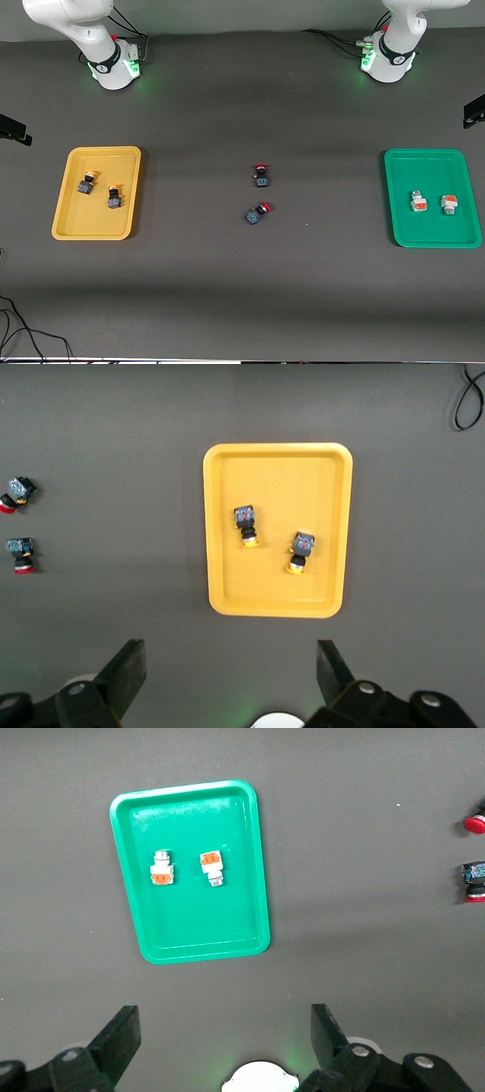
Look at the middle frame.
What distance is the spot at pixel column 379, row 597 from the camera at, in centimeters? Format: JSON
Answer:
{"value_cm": 59.3}
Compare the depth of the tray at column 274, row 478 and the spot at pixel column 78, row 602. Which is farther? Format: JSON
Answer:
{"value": "spot at pixel column 78, row 602"}
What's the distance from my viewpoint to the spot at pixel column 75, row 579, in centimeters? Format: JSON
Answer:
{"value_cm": 65.2}
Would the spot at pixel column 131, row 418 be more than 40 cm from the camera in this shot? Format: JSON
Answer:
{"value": true}
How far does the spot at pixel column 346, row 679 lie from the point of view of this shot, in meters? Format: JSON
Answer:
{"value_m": 0.113}
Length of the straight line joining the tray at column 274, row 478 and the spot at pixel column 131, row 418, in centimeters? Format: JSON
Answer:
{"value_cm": 29.3}
